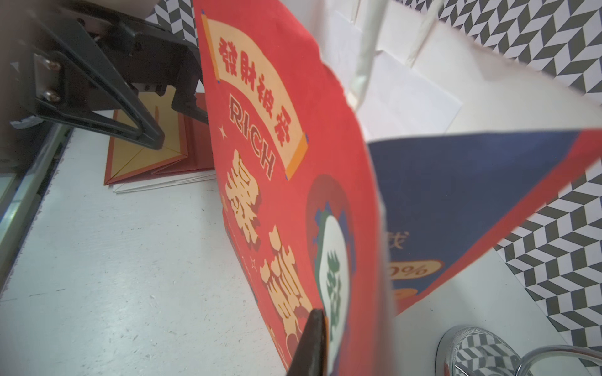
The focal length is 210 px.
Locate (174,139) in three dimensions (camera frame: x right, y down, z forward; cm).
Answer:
(-21.0, -7.9, 31.5)

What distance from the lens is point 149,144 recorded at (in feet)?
0.558

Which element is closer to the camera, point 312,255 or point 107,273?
point 312,255

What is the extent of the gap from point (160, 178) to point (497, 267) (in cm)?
61.6

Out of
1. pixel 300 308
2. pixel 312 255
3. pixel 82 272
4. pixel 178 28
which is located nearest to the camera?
pixel 312 255

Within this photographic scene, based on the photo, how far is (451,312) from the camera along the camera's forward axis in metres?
0.334

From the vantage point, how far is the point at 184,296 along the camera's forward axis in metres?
0.241

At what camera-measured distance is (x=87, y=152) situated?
0.305m

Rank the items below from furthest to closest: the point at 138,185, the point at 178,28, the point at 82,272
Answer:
the point at 178,28 > the point at 138,185 > the point at 82,272

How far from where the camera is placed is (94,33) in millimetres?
155

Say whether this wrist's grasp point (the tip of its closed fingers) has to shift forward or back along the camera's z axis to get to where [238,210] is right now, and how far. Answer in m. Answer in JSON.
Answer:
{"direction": "forward", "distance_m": 0.071}

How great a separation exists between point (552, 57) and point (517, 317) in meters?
0.411

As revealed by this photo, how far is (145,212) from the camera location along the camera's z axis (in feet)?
0.921

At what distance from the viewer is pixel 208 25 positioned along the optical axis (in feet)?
0.376

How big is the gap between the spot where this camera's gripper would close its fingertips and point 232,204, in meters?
0.117

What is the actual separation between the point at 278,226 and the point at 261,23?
0.081 metres

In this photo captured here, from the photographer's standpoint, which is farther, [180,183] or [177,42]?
[180,183]

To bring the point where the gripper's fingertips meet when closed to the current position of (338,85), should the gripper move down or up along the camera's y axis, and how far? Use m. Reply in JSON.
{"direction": "up", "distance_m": 0.076}

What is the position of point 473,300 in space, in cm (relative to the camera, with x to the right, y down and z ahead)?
(27.3, 16.8, 36.1)

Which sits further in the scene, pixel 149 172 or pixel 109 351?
pixel 149 172

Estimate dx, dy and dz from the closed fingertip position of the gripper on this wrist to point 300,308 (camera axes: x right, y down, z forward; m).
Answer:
(-0.012, 0.004, 0.016)

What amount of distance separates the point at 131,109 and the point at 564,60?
0.569m

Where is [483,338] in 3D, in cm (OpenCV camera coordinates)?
(24.2, 19.1, 30.1)

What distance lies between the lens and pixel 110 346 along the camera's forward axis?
0.661ft

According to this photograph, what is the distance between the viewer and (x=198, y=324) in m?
0.230

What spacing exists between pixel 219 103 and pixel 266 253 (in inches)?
3.67

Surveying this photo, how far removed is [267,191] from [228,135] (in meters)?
0.049
